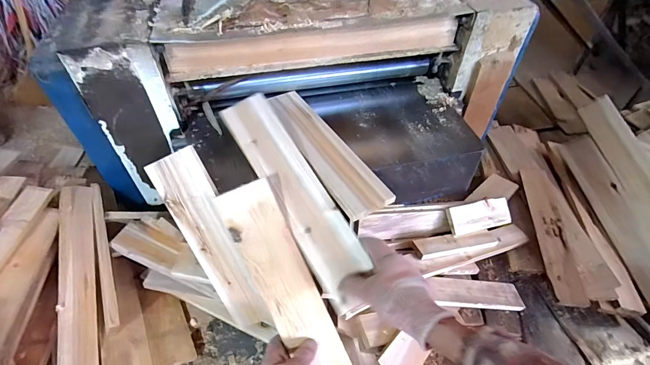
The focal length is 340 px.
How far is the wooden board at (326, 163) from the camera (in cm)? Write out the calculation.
Edges: (271, 97), (375, 211)
True span ≈ 27.7 cm
Apparent span = √((375 - 271)² + (211 - 97)²) = 154 px
Depth = focal length · true span / apparent span = 340 · 27.7 / 154 = 61.2 cm
